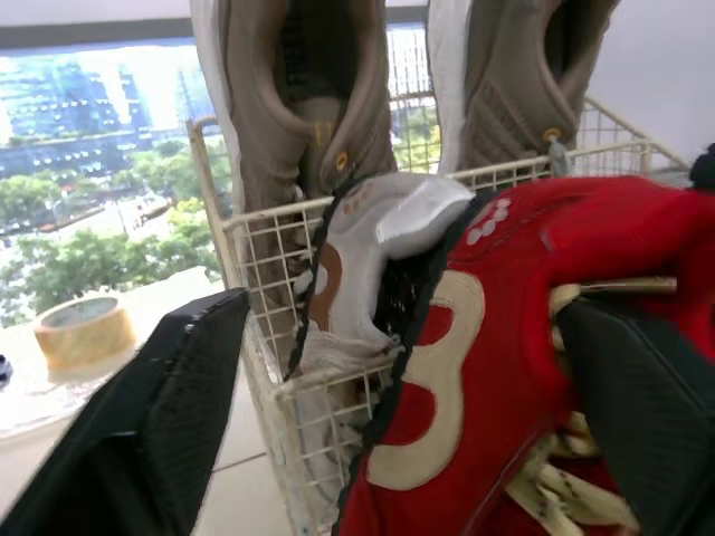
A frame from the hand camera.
Could you check which is nearer to the camera, the spot at pixel (350, 267) or the spot at pixel (642, 381)? Answer in a sentence.
Answer: In the depth comparison of the spot at pixel (350, 267) and the spot at pixel (642, 381), the closer one is the spot at pixel (642, 381).
How far is the spot at pixel (589, 403) from me, looking through this camera? Answer in a sentence.
Answer: The camera depth at the spot at pixel (589, 403) is 8.5 cm.
Is the spot at pixel (526, 44) more than 9.3 cm from where the picture was taken? Answer yes or no.
Answer: yes
Say the depth of the spot at pixel (445, 250). Answer in a sentence.
Answer: The range from the camera to the spot at pixel (445, 250) is 12.9 cm.
